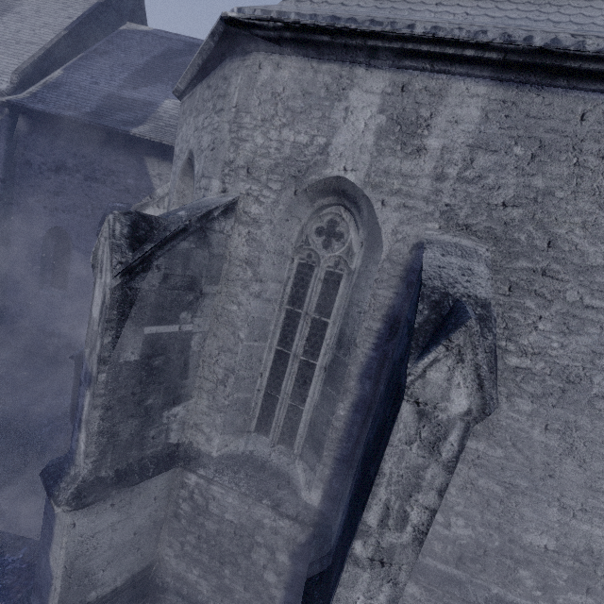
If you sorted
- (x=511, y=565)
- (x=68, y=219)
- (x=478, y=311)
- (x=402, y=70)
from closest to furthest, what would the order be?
1. (x=478, y=311)
2. (x=402, y=70)
3. (x=511, y=565)
4. (x=68, y=219)

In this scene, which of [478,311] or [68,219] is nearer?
[478,311]

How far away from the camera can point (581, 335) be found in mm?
2908

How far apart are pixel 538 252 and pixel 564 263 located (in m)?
0.25

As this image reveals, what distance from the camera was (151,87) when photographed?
941 cm

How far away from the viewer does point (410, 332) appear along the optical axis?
2.67 meters

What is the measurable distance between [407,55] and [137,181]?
8.23 meters

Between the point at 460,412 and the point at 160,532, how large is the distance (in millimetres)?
4630

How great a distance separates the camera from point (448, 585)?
338 centimetres

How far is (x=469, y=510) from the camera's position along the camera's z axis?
3.37m

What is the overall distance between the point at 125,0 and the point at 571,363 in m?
17.0

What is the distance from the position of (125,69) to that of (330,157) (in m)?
10.6

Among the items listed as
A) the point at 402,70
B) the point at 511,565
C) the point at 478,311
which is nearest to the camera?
the point at 478,311

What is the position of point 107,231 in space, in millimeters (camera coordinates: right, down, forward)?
(-1909, -689, 2959)

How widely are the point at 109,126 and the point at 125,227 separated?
7.11m

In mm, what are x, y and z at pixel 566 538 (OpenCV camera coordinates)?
(2755, 2460, 3143)

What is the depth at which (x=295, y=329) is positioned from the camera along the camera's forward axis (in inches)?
156

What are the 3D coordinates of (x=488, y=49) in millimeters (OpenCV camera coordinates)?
(1656, -2243, 2684)

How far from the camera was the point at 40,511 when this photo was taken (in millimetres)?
5191

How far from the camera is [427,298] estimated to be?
2.57 metres

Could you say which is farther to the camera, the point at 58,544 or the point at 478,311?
the point at 58,544

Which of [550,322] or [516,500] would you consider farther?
[516,500]

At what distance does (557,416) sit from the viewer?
3.04m
